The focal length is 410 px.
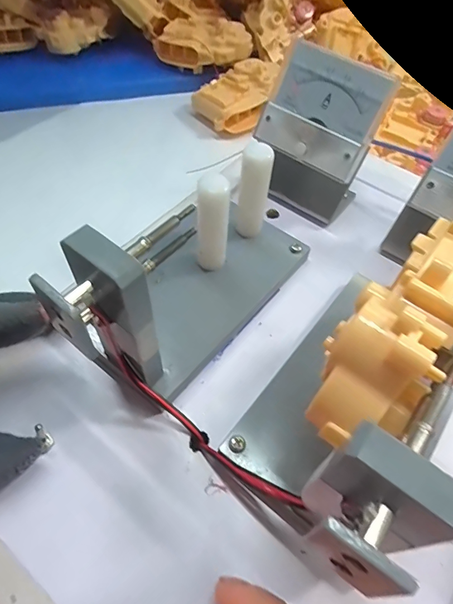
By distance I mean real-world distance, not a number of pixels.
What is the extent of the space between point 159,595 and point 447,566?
10.6 cm

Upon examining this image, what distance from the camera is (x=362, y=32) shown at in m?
0.44

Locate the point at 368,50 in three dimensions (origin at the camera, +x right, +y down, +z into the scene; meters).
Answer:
(0.156, -0.276, 0.447)

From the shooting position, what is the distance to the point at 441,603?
0.475ft

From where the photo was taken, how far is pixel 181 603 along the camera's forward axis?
14.3cm

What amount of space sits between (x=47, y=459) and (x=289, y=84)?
0.746 feet

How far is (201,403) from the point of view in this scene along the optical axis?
18.4 cm

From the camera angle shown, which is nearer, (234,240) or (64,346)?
(64,346)

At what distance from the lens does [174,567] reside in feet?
0.48

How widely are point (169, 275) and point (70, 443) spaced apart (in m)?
0.09

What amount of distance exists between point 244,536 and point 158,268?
128 mm

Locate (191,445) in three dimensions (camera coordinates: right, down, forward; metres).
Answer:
(-0.015, 0.061, 0.172)

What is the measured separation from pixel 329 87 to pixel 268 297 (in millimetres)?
120

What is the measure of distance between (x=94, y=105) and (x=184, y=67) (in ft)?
0.36

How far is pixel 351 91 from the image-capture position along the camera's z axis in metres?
0.22

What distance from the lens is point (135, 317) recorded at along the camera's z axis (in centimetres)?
13.1

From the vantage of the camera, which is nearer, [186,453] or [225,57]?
[186,453]

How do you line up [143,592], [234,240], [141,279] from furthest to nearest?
[234,240] > [143,592] > [141,279]

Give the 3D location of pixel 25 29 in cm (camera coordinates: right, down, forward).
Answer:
(-21.8, -29.6, 44.3)

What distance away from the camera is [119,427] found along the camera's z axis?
17.5 centimetres

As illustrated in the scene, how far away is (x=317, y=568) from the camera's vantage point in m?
0.15

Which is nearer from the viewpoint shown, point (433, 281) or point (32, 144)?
point (433, 281)

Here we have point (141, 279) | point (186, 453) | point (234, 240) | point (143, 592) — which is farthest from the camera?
point (234, 240)
